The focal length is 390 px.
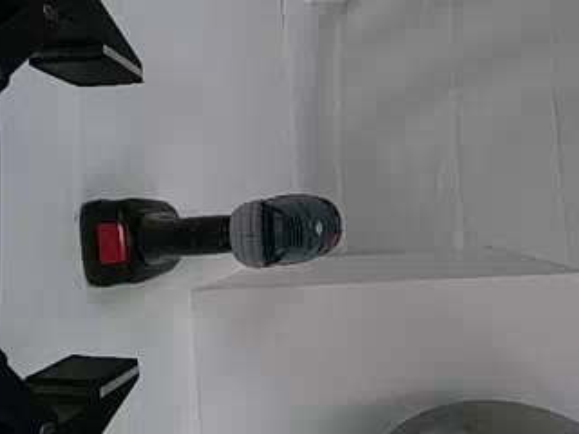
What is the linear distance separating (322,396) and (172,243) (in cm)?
23.1

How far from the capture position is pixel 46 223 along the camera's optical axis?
26.8cm

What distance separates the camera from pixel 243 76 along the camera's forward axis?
66.1cm

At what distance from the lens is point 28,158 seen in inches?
10.22

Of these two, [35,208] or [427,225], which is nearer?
[35,208]

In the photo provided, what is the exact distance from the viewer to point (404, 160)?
944 millimetres

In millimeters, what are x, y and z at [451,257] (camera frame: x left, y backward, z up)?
(-226, -526, -57)

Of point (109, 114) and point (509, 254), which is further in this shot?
point (509, 254)

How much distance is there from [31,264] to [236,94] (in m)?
0.436

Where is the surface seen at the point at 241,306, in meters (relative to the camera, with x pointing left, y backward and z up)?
(0.050, -0.421, -0.095)

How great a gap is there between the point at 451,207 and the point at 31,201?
2.827 feet

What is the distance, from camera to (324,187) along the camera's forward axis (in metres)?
0.980

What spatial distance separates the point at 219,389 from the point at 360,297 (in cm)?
18.2

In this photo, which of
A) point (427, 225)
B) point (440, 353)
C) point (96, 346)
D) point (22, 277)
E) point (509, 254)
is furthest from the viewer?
point (427, 225)

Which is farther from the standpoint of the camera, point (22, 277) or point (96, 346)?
point (96, 346)

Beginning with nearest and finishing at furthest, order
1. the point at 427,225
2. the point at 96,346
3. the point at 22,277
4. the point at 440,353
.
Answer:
1. the point at 22,277
2. the point at 96,346
3. the point at 440,353
4. the point at 427,225

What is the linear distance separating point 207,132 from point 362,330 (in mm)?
310

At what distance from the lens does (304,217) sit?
261 mm

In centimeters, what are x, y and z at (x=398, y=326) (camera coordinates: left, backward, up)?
(-11.0, -38.2, -11.0)

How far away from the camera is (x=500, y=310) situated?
35.9 cm

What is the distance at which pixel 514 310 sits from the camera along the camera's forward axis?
356mm

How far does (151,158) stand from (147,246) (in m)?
0.124

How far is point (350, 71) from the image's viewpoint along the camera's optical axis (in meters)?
0.976
